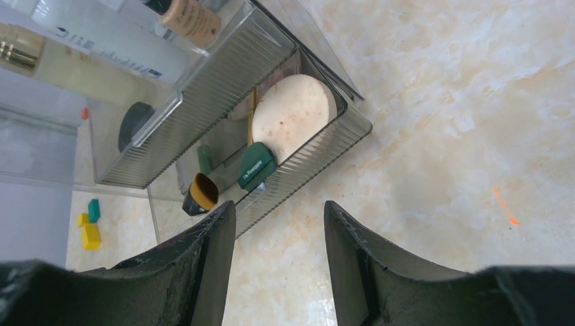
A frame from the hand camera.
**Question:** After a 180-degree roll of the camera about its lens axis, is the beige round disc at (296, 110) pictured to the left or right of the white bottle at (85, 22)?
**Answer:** left

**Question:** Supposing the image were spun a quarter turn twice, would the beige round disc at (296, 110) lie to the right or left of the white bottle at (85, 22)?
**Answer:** left

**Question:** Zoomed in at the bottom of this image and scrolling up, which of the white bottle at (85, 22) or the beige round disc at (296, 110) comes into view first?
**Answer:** the beige round disc

